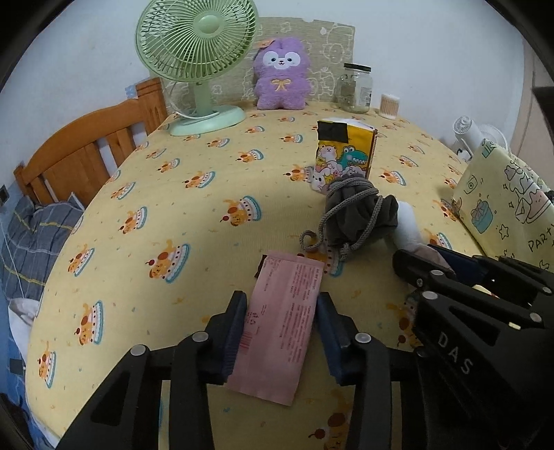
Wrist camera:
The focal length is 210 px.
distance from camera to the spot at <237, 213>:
185 millimetres
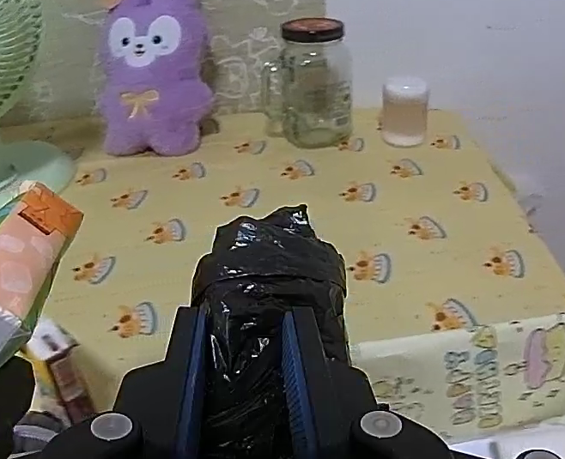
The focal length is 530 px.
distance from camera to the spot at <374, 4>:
628 millimetres
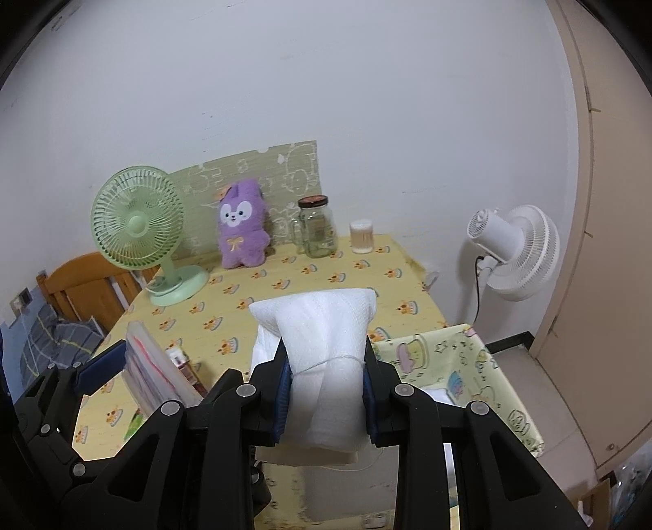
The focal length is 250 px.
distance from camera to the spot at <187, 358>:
261 millimetres
